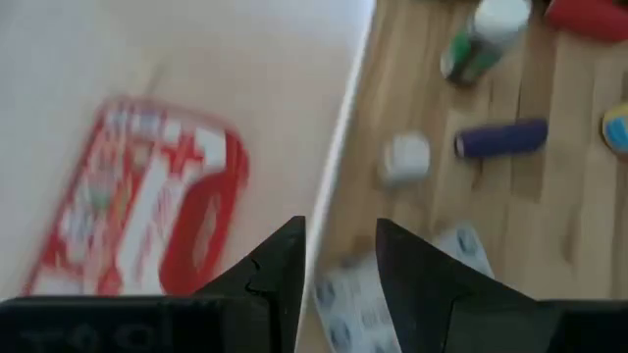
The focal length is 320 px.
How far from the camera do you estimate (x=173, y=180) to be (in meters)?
0.330

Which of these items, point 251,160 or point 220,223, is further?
point 251,160

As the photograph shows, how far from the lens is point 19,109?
275mm

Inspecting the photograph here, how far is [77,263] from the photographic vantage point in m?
0.312

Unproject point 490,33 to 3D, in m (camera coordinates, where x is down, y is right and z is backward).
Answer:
(-0.160, 0.191, -0.346)

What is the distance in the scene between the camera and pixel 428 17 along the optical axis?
0.467 metres

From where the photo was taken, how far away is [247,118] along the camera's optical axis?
0.431 metres

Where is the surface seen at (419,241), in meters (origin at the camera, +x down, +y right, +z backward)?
(0.017, 0.028, -0.085)

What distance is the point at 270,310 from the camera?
0.204 feet

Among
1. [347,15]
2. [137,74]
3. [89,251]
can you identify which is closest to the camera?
[347,15]

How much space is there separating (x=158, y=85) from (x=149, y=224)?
21.9 centimetres

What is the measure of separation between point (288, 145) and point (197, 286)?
0.201 metres

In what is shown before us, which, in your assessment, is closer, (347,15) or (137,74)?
(347,15)

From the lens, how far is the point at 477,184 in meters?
0.409

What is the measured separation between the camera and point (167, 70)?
17.07 inches

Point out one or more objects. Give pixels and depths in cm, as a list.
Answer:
- red first-aid case (147, 221): 32.0 cm

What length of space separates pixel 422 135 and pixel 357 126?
0.088 m

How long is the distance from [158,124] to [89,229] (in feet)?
0.421
